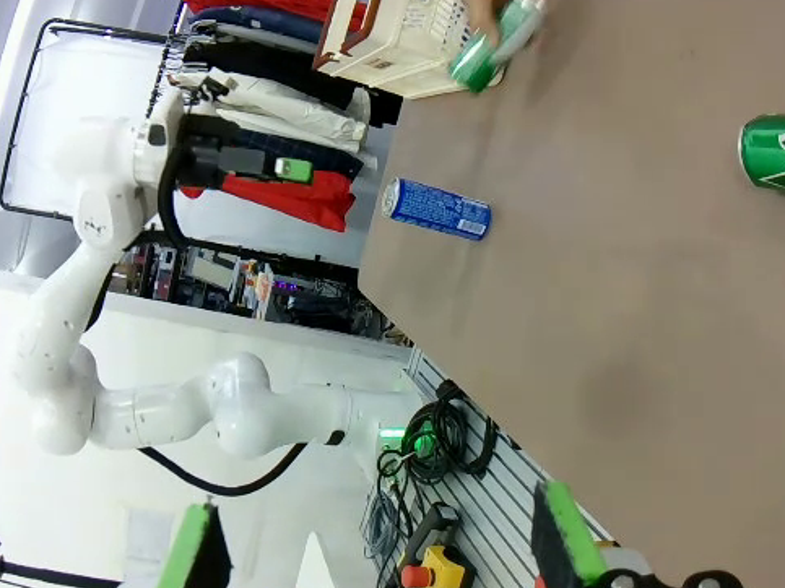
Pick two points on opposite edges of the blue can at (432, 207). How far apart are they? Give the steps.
True span ≈ 13.9 cm
Opposite edges: (384, 195), (490, 223)
Apparent span = √((490 - 384)² + (223 - 195)²) = 110 px
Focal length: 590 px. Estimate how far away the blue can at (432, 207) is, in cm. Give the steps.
Distance from the camera = focal length · true span / apparent span = 590 · 13.9 / 110 = 74.6 cm
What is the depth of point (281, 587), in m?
2.40
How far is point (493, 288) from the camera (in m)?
0.70
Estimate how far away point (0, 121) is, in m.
2.80
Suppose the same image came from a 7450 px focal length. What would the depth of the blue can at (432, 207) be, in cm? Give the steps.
Distance from the camera = focal length · true span / apparent span = 7450 · 13.9 / 110 = 941.4 cm
